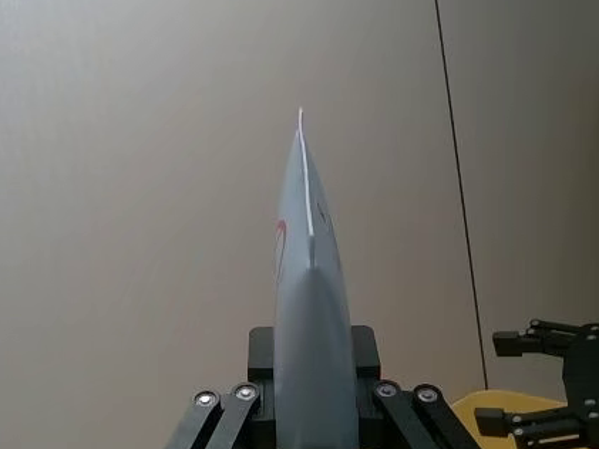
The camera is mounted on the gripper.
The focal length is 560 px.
The spot at (174,206) has a depth from the camera of four hundred forty-six millimetres.
Relative to the camera, the spot at (61,112) sits at a depth of three hundred ninety-six millimetres.
From where the picture was taken, the spot at (374,260) is about five hundred eighty-two millimetres away.
